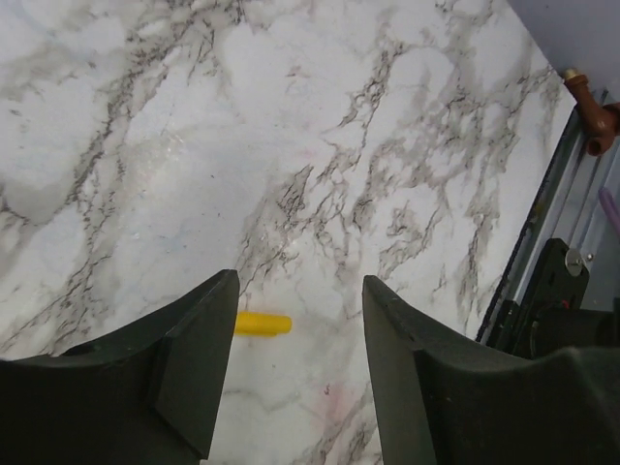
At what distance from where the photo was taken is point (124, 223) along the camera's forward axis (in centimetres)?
21.0

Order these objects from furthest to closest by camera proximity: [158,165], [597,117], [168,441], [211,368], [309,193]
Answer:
1. [597,117]
2. [309,193]
3. [158,165]
4. [211,368]
5. [168,441]

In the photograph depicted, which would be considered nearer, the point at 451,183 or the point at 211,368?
the point at 211,368

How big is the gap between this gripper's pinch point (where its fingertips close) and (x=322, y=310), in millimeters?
119

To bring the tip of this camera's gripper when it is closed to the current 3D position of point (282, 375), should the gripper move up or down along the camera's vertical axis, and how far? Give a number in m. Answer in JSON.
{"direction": "down", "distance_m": 0.071}

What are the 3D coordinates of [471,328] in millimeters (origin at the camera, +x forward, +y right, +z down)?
(328, 138, 80)

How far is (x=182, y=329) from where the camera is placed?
0.089m

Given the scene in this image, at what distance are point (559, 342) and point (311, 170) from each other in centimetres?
26.1

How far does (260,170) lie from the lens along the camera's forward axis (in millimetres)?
249

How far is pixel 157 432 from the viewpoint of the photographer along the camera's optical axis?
0.252 ft

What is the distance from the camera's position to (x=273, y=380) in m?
0.243

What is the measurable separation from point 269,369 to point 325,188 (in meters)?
0.128

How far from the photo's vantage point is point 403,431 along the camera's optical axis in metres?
0.083

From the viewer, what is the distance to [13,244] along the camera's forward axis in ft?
0.611

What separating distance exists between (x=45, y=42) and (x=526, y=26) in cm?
45.2

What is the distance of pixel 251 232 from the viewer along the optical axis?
9.57 inches

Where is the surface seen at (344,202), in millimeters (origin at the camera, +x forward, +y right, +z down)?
(277, 23, -25)

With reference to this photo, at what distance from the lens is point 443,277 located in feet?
1.040

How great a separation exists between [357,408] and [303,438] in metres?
0.045

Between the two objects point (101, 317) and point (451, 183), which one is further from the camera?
point (451, 183)

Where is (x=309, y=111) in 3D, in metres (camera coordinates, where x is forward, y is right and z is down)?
(0.269, -0.002, -0.089)

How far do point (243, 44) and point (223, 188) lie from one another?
0.325ft

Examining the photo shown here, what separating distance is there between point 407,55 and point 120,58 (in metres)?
0.221

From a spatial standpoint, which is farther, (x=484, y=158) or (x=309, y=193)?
(x=484, y=158)

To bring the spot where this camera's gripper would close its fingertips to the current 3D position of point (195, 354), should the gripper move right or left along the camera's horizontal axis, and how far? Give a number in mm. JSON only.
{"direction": "left", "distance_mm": 24}

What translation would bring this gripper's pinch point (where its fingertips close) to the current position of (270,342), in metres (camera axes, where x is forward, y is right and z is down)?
(0.095, -0.021, 0.049)

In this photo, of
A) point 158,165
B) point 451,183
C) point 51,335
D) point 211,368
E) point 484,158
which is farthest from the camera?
point 484,158
